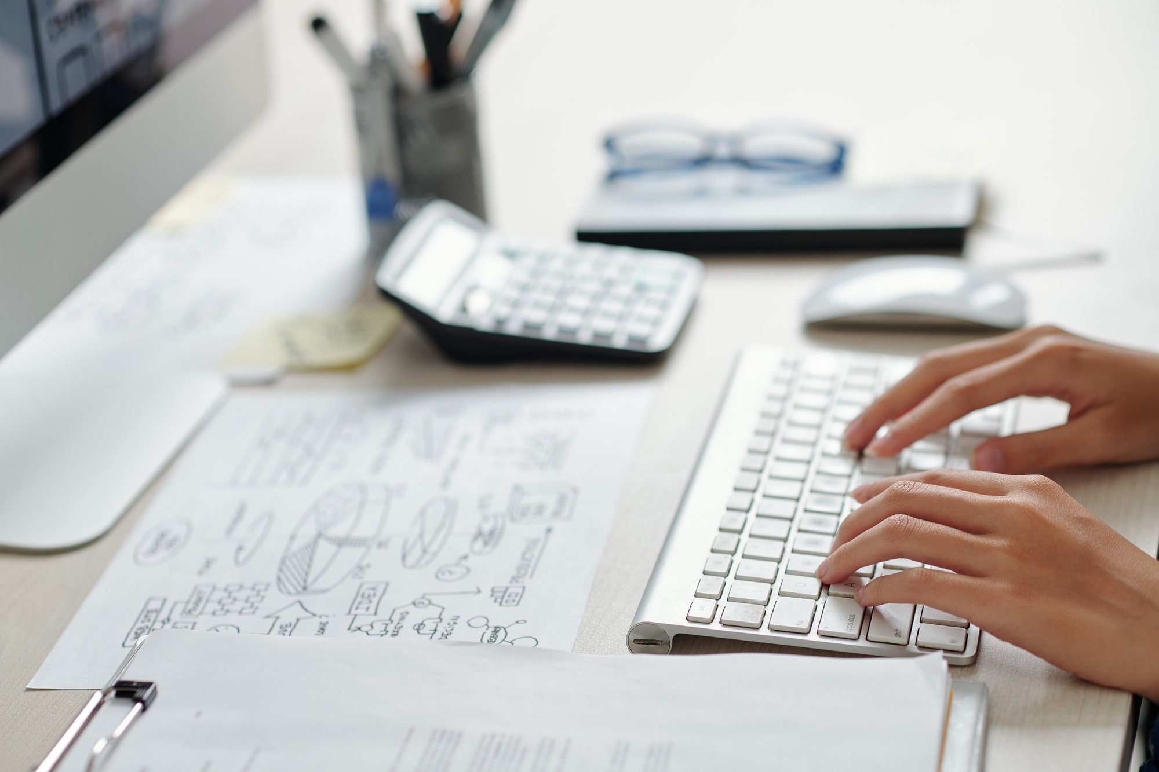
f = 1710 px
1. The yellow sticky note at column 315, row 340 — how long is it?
8.8 cm
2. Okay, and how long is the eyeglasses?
12.6 cm
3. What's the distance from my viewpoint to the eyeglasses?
92.3 cm
